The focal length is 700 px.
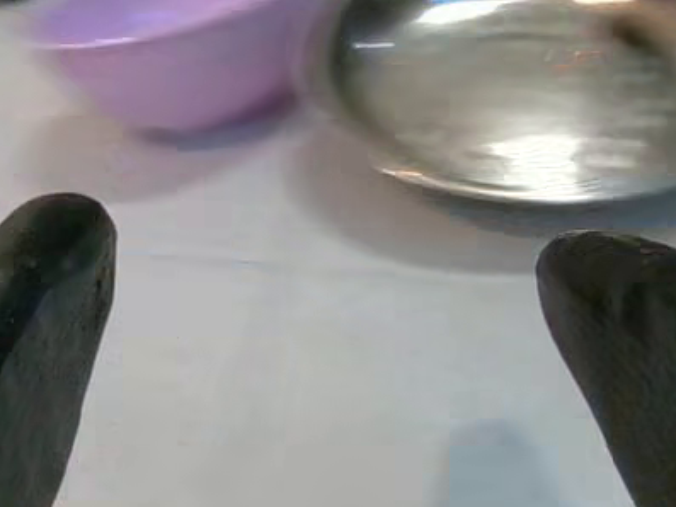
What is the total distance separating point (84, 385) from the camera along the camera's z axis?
3.55 inches

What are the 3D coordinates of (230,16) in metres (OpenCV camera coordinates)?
(-0.040, -0.089, 0.253)

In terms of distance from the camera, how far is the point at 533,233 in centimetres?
22.6

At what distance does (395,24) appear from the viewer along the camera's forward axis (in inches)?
11.61

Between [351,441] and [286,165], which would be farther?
[286,165]

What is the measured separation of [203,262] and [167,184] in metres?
0.062

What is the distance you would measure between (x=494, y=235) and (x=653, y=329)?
0.152 m

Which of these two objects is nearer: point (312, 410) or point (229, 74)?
point (312, 410)

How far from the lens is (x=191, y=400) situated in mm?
196

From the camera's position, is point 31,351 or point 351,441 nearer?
point 31,351

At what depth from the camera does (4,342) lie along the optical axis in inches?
2.48

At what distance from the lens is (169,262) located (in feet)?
0.808

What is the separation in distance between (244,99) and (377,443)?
6.53 inches

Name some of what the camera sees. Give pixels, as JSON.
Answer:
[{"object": "bowl", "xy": [188, 21]}]

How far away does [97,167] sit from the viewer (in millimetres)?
312

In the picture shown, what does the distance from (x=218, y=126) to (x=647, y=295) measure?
26.0 centimetres

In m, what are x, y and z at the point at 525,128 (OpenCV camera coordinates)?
(0.068, -0.046, 0.254)

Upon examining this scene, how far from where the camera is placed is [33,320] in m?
0.068
